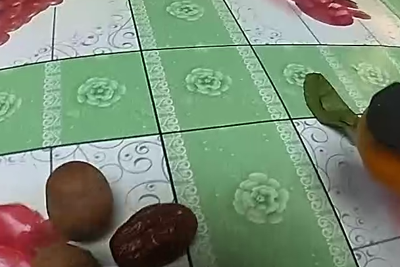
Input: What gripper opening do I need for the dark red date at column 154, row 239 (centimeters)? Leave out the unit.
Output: 2.0
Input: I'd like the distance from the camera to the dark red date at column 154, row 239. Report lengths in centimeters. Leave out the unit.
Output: 12.6
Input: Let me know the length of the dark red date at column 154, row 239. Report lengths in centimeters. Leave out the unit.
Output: 3.1
